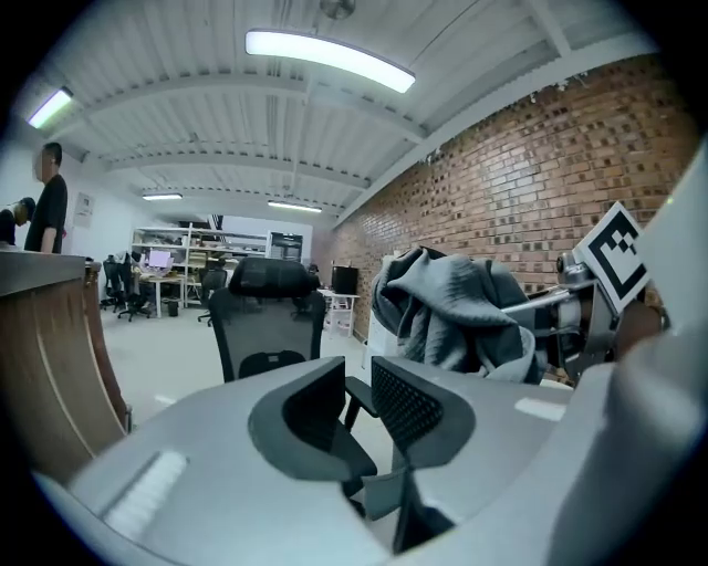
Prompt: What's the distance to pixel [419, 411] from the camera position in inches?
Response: 2.4

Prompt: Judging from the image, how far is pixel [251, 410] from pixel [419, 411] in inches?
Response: 2.8

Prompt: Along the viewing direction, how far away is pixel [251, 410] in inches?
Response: 1.8

